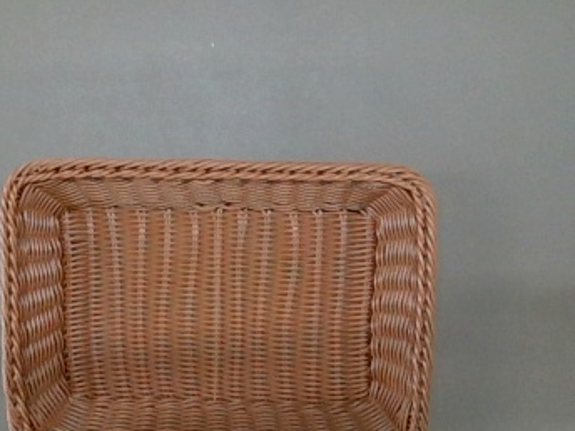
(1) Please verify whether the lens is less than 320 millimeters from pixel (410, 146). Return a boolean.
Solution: false
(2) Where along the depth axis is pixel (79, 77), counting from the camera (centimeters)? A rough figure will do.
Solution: 55
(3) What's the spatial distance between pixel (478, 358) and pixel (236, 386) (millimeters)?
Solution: 217
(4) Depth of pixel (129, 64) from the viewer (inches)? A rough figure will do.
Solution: 22
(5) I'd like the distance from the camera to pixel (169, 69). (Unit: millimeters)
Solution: 559
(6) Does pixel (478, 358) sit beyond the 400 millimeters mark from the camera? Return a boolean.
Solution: true
